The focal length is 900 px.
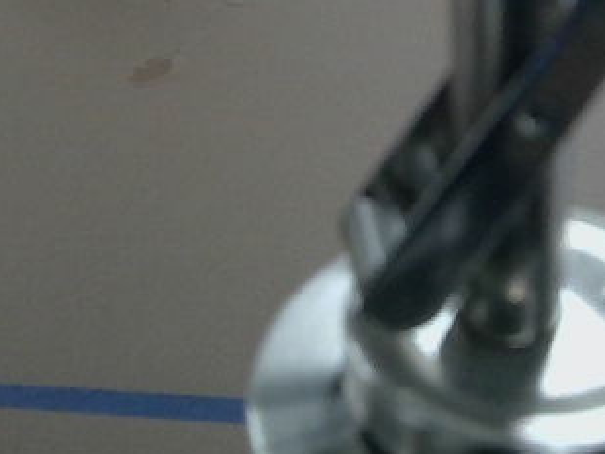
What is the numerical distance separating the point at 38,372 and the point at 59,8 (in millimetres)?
318

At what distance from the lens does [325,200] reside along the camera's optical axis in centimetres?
39.3

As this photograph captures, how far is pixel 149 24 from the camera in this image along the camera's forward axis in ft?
1.810

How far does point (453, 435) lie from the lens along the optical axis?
5.52 inches

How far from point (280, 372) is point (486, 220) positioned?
0.057 m

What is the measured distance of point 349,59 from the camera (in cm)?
49.7

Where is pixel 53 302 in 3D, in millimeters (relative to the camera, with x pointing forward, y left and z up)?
(355, 91, -28)

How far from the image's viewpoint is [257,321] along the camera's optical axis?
1.101ft

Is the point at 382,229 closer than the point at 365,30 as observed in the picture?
Yes

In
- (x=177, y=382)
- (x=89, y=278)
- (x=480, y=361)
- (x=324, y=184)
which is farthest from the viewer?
(x=324, y=184)

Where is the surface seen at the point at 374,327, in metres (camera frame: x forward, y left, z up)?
(0.158, -0.013, -0.018)

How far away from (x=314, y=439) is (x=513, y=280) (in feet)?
0.149

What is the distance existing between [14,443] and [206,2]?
0.344m

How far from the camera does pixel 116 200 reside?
406 mm

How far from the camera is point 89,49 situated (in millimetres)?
529

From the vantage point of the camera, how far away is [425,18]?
21.09 inches

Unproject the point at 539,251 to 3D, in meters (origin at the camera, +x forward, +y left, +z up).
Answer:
(0.138, -0.037, -0.004)

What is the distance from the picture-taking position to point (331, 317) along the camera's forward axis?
0.180m

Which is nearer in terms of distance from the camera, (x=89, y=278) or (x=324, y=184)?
(x=89, y=278)

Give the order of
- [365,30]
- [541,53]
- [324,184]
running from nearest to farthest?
[541,53] < [324,184] < [365,30]

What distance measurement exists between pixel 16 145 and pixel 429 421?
1.145 ft

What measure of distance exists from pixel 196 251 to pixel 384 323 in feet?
0.762
